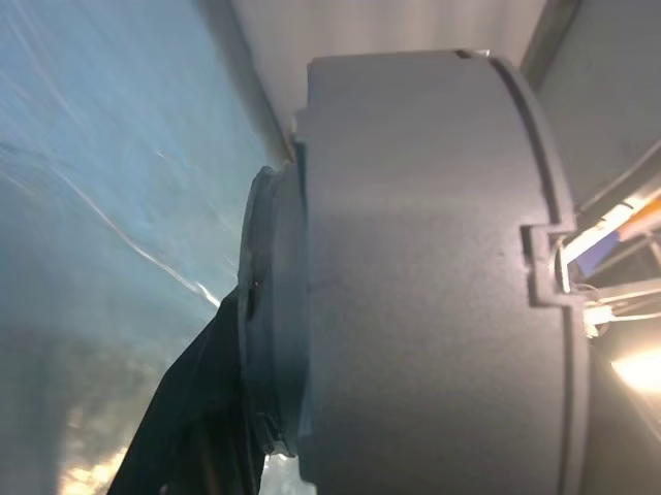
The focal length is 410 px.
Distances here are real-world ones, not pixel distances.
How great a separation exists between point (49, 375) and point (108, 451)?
0.035m

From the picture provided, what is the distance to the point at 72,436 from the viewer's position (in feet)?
0.384

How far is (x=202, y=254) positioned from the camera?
9.26 inches

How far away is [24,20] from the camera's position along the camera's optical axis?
0.434 ft

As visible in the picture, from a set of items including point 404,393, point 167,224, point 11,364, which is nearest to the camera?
point 404,393

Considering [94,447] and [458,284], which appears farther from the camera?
[94,447]

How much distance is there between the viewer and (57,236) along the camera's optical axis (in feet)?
0.413

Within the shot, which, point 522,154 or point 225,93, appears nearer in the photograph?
point 522,154

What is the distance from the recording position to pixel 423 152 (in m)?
0.059

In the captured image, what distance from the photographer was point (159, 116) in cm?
21.6

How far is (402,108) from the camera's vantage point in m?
0.062

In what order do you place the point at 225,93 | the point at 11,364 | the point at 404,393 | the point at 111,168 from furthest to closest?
the point at 225,93 → the point at 111,168 → the point at 11,364 → the point at 404,393

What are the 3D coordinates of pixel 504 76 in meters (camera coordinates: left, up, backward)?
(-0.027, 0.027, -0.063)

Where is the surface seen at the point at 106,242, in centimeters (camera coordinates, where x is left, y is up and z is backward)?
(8.4, 0.2, -15.0)

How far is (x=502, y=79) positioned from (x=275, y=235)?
4.4 centimetres

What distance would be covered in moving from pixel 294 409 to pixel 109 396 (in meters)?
0.100

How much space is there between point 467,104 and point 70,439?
0.136 metres

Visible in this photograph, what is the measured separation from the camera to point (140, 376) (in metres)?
0.153

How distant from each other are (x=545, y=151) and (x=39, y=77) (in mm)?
153

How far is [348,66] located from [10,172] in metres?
0.105

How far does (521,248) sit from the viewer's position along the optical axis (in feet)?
0.186

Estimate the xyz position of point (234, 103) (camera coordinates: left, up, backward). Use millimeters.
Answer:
(97, 145, -402)

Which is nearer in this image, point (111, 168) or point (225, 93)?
point (111, 168)
